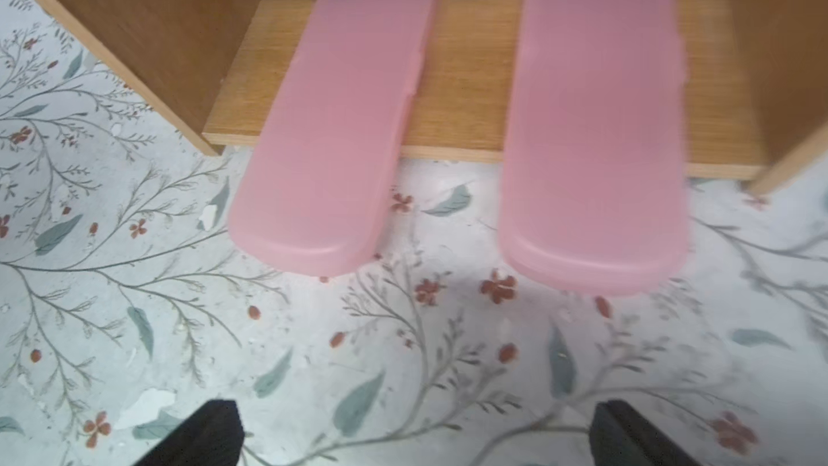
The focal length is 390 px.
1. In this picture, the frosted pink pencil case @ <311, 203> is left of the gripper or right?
Left.
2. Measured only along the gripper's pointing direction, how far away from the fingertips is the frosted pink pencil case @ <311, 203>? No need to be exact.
Approximately 11 centimeters.
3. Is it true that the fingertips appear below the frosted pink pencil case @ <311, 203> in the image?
Yes.
